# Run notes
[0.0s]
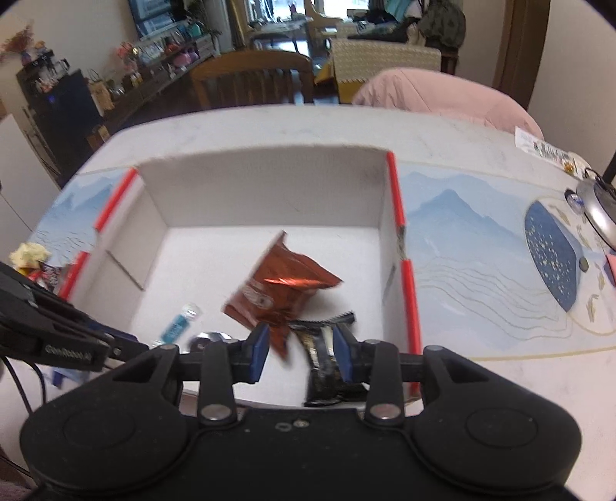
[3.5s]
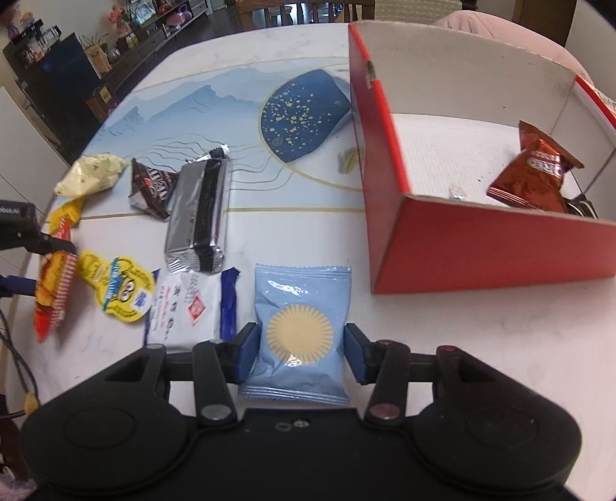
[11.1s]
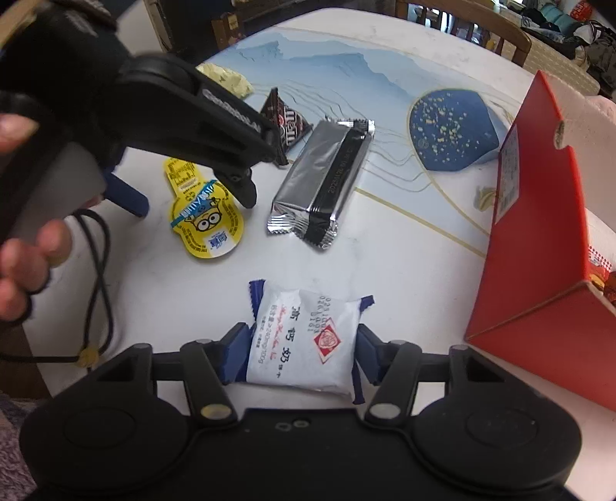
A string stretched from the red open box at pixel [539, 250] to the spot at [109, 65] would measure 0.208 meters.
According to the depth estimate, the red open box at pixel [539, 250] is 0.107 meters from the camera.
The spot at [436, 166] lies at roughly 0.223 meters from the camera.
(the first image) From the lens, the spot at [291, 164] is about 0.269 meters away.
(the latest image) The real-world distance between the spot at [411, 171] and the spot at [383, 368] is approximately 0.183 meters.
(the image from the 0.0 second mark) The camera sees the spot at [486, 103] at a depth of 0.489 meters.
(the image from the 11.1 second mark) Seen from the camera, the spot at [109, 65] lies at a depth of 0.072 meters.
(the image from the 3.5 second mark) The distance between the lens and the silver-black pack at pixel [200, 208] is 0.219 meters.
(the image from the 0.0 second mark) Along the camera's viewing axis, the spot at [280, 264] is 0.239 meters out.
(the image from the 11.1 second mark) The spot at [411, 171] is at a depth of 0.222 meters.
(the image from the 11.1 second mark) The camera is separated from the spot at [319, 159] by 0.205 meters.
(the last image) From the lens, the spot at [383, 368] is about 0.093 meters away.
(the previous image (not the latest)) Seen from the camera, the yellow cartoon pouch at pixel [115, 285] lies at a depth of 0.212 meters.
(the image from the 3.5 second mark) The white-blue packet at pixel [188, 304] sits 0.187 meters from the camera.
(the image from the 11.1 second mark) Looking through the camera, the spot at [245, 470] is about 0.041 meters away.
